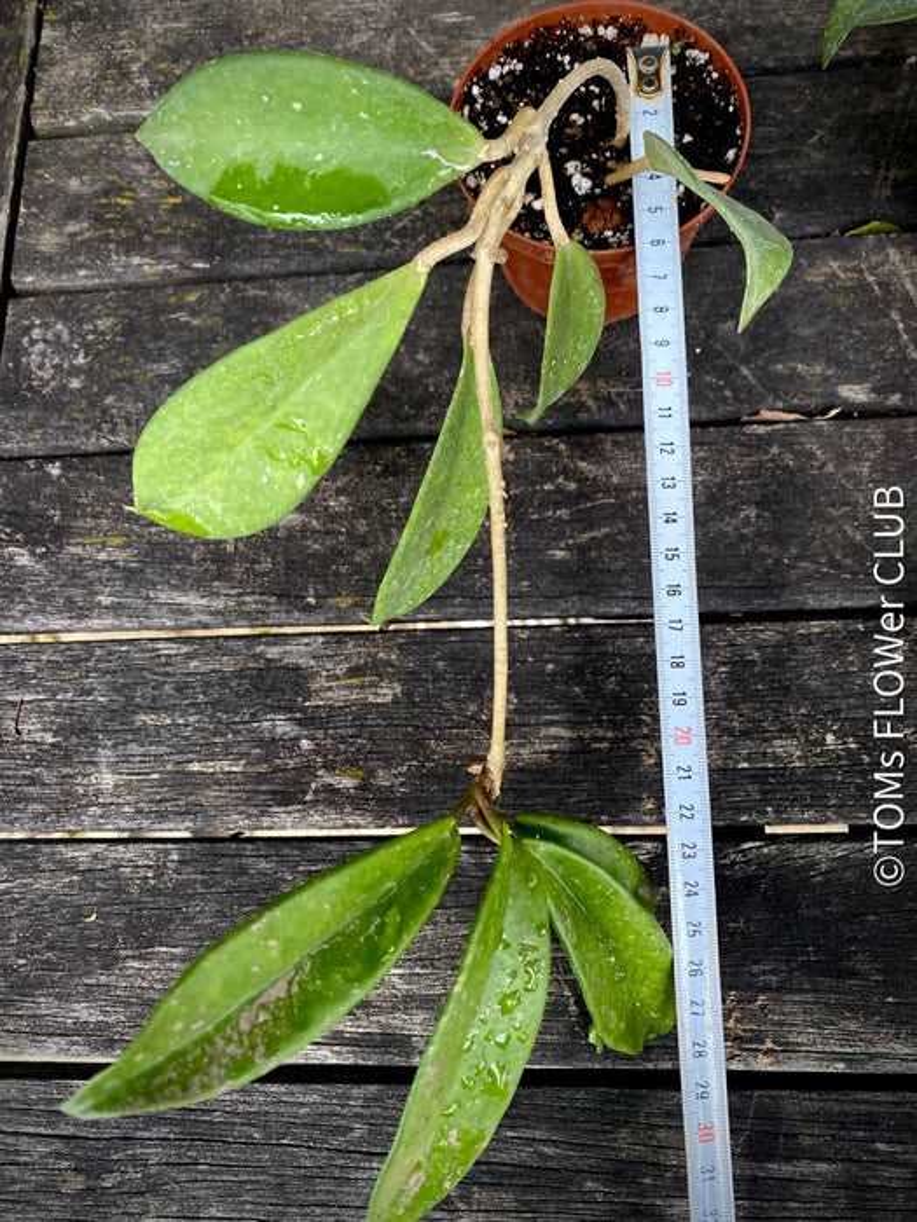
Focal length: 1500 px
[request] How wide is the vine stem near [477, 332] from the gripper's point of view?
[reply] 0.2 in
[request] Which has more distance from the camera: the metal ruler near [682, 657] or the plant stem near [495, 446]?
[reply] the metal ruler
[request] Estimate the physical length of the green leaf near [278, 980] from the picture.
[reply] 4.4 in
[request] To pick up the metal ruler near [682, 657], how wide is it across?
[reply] 0.5 in
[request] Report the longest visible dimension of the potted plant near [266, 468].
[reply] 11.9 in
